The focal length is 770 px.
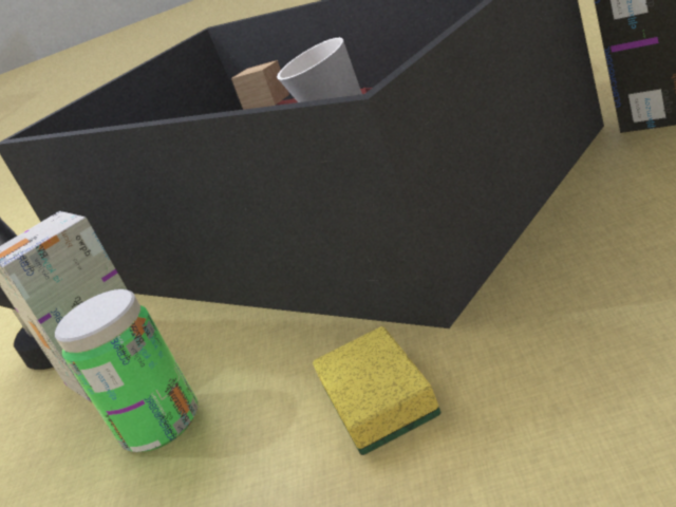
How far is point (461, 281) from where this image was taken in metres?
0.69

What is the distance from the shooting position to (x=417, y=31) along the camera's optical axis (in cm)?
98.9

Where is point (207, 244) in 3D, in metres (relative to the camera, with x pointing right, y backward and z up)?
(-0.139, -0.826, 0.010)

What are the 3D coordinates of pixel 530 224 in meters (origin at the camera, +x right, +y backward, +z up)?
(0.197, -0.786, 0.030)

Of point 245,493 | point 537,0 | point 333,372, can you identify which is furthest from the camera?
point 537,0

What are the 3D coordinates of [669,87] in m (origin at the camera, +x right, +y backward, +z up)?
(0.364, -0.841, 0.183)

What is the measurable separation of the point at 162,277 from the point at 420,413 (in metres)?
0.45

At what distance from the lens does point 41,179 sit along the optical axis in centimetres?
95.6

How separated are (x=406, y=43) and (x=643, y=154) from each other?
346 mm

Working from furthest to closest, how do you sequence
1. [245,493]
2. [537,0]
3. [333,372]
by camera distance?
[537,0]
[333,372]
[245,493]

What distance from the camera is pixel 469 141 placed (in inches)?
27.35

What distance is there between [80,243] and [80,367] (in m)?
0.17

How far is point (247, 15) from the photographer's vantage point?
2772 millimetres

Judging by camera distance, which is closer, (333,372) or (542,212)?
(333,372)

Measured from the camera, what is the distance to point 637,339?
22.84 inches

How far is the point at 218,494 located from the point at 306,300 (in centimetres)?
23.6

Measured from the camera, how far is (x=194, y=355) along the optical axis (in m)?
0.80

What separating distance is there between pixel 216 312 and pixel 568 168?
16.73 inches

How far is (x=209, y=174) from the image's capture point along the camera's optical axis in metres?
0.75

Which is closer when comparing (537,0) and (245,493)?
(245,493)

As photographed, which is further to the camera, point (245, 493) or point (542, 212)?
point (542, 212)

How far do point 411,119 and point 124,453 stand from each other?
38.6cm

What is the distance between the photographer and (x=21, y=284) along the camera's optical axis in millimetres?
731
